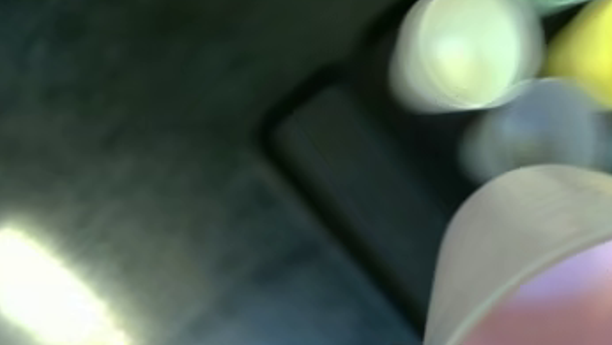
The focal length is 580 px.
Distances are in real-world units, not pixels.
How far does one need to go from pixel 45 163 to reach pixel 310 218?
0.537ft

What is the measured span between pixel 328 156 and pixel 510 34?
141 mm

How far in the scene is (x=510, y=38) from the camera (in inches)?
12.34

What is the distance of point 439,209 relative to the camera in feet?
1.28

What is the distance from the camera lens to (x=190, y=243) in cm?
37.8

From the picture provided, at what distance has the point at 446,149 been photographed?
39.3 centimetres

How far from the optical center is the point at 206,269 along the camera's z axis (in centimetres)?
37.8

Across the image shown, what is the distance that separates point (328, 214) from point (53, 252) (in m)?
0.17

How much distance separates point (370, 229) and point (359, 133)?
0.07 meters

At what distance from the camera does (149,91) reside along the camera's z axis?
15.05 inches

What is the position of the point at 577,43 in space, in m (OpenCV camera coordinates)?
(0.169, -0.081, 0.340)

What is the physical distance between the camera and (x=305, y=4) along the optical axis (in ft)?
1.29

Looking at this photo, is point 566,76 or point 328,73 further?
point 328,73

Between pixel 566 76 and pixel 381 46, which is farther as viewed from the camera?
pixel 381 46

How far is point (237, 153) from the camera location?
384 millimetres

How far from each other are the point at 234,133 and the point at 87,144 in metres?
0.09

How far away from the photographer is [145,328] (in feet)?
1.23

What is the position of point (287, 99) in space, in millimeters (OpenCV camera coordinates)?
(-10, -47, 389)

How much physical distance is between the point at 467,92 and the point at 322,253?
0.14m

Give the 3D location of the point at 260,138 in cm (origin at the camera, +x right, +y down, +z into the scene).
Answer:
(-2.7, -2.1, 38.6)
